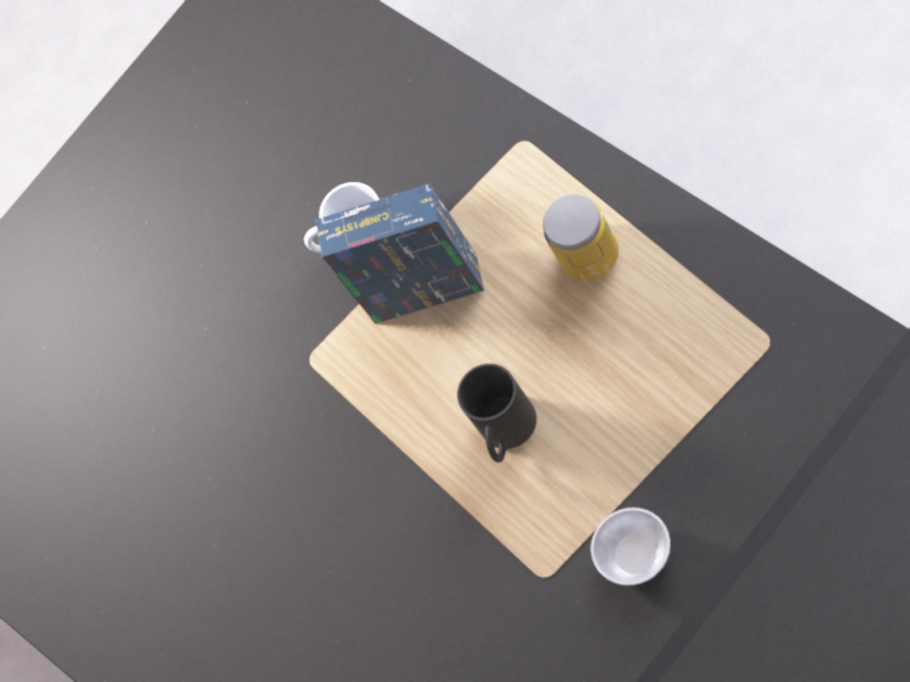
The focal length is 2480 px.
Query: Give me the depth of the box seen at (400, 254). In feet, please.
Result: about 11 feet
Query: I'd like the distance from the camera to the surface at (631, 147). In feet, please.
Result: about 13 feet
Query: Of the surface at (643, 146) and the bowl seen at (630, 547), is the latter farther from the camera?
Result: no
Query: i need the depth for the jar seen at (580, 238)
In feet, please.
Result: about 11 feet
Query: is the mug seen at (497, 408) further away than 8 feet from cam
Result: yes
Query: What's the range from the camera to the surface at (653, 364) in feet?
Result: about 11 feet
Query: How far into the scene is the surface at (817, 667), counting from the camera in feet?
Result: about 10 feet
